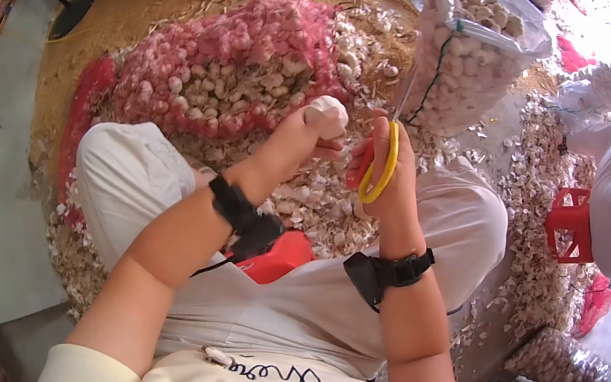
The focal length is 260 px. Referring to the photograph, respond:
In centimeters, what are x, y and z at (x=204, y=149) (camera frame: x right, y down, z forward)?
(-32.8, -13.0, 78.9)

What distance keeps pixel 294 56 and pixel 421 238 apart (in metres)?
0.574

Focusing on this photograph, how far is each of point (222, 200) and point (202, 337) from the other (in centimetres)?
18.6

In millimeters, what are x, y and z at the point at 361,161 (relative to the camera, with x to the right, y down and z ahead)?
(75, -39, 339)

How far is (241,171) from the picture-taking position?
296mm

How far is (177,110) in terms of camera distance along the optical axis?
652 millimetres

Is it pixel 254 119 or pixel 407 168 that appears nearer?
pixel 407 168

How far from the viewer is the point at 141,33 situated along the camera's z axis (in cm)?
77.2

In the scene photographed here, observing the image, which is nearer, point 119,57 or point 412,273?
point 412,273

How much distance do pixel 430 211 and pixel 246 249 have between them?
28.2 centimetres

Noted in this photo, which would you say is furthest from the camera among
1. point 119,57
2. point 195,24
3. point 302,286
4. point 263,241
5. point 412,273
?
point 119,57

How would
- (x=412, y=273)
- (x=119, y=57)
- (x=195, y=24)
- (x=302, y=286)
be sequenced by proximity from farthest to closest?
(x=119, y=57), (x=195, y=24), (x=302, y=286), (x=412, y=273)

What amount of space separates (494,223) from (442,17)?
38.0 cm

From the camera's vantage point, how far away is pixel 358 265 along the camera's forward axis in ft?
0.983

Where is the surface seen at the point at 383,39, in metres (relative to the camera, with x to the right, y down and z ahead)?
(0.288, -0.557, 0.807)

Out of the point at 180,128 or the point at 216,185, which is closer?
the point at 216,185

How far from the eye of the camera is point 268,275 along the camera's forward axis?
1.446 feet

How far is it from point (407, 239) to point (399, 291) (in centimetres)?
6.8

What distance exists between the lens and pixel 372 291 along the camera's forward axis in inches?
11.81

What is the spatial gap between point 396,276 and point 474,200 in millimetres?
178

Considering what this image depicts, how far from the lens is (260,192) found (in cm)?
30.6

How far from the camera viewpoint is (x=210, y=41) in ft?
1.984

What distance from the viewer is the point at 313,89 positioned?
716mm
